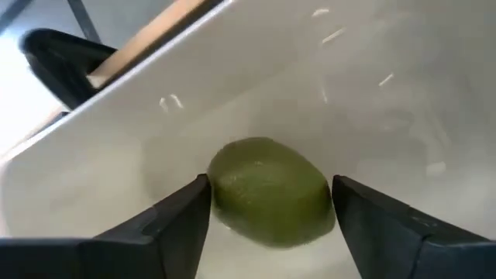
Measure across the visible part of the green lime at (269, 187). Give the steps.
Physical size ≈ 4.7 cm
Opposite edges: (259, 137), (281, 248)
Apparent size = √((281 − 259)² + (248 − 137)²) = 113 px
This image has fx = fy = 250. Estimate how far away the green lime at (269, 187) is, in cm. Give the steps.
Depth = focal length × physical size ÷ apparent size = 250 × 4.7 ÷ 113 = 10.4 cm
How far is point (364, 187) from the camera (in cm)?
9.0
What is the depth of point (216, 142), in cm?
15.4
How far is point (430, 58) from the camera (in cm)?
11.9
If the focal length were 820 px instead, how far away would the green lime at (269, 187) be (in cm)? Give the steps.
Depth = focal length × physical size ÷ apparent size = 820 × 4.7 ÷ 113 = 34.1 cm
